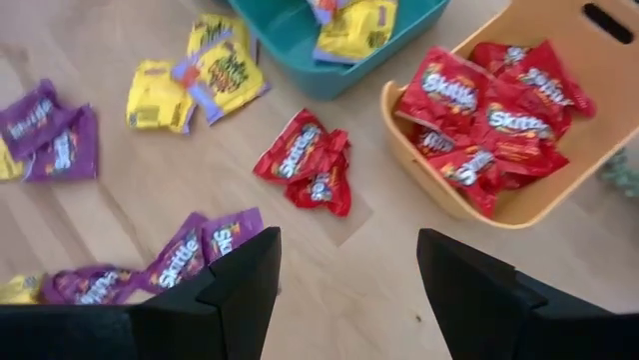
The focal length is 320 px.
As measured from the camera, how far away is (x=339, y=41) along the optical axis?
329mm

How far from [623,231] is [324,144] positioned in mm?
274

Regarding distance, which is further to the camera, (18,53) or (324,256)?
(18,53)

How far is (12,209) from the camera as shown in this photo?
13.20 inches

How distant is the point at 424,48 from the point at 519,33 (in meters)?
0.087

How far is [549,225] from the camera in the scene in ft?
0.945

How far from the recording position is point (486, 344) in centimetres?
7.0

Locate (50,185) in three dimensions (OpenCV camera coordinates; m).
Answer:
(-0.285, 0.004, 0.338)

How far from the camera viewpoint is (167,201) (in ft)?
1.062

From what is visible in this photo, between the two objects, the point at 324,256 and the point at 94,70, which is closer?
the point at 324,256

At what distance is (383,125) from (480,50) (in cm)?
11.3

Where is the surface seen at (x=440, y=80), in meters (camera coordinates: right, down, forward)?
(0.100, -0.084, 0.267)

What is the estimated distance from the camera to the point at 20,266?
320 mm

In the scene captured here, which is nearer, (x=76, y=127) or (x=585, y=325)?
(x=585, y=325)

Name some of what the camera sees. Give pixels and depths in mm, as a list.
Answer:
- counter (307,159): 298 mm

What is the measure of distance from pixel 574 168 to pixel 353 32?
0.748 feet

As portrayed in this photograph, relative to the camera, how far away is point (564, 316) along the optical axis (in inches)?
2.10

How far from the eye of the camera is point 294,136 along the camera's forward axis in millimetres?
312
